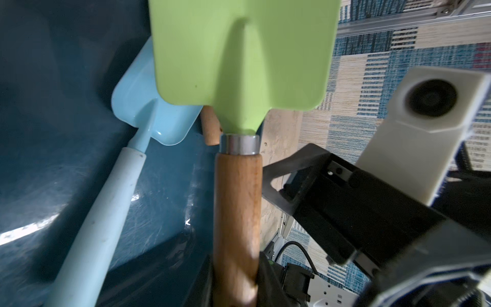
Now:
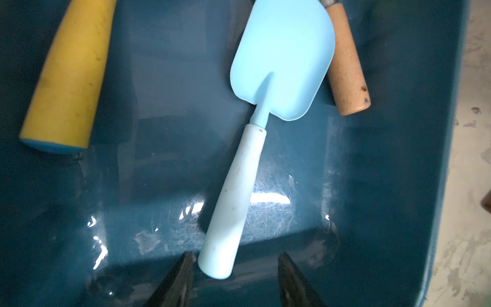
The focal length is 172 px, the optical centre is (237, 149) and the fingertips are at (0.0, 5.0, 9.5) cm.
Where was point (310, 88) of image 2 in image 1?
[186, 121]
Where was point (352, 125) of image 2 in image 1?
[211, 151]
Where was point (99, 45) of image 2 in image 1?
out of view
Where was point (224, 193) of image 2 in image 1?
[91, 225]
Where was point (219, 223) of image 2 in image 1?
[81, 263]
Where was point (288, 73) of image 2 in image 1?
[170, 105]
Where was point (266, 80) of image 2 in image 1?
[149, 106]
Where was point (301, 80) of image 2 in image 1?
[180, 114]
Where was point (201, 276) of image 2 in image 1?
out of view
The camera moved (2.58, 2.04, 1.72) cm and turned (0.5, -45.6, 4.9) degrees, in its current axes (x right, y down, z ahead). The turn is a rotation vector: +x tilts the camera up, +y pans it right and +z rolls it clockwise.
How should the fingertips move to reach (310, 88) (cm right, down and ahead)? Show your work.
Match in image 1: (186, 121)
Lens distortion: small
Without the rotation = (186, 121) rotated by (-0.5, 45.6, -4.9) degrees = (330, 118)
Disparity in y = 118 - 88 = 30 px
Pixels from centre = 118 - 149 = -31 px
Depth = (focal length * move down - pixels from centre * move ahead) / disparity = (172 * 2.04 - (-31) * 1.72) / 30 = (350.88 - (-53.32)) / 30 = 404.2 / 30 = 13.5 cm
Right of the camera ≈ 5.7 cm
Down from the camera ≈ -4.5 cm
From the fingertips = (right, down, depth) - fingertips = (5.7, -4.5, 13.5) - (0.0, 5.0, 9.5) = (5.7, -9.5, 4.0) cm
If I closed now, would that point be between the fingertips? no
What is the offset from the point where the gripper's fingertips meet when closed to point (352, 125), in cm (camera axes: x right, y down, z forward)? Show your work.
Match in image 1: (211, 151)
Lens distortion: small
Without the rotation = (211, 151) rotated by (-0.5, 45.6, -4.9) degrees = (367, 149)
Disparity in y = 149 - 125 = 24 px
Pixels from centre = 149 - 149 = 0 px
Depth = (focal length * move down - pixels from centre * move ahead) / disparity = (172 * 2.04 - 0 * 1.72) / 24 = (350.88 - 0) / 24 = 350.88 / 24 = 14.6 cm
Right of the camera = (x - centre x) * depth / focal length = (352 - 237) * 14.6 / 172 = 9.8 cm
Down from the camera = (y - centre y) * depth / focal length = (125 - 149) * 14.6 / 172 = -2.0 cm
From the fingertips = (right, down, depth) - fingertips = (9.8, -2.0, 14.6) - (0.0, 5.0, 9.5) = (9.8, -7.0, 5.1) cm
If I closed now, would that point be between the fingertips? no
